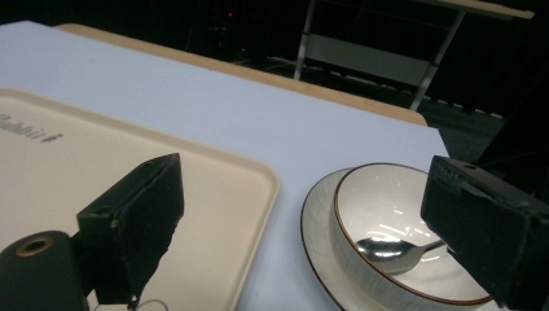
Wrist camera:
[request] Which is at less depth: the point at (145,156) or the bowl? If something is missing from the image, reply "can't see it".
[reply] bowl
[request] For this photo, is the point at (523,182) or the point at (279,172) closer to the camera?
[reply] point at (279,172)
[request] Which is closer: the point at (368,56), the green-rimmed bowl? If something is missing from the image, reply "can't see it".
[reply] can't see it
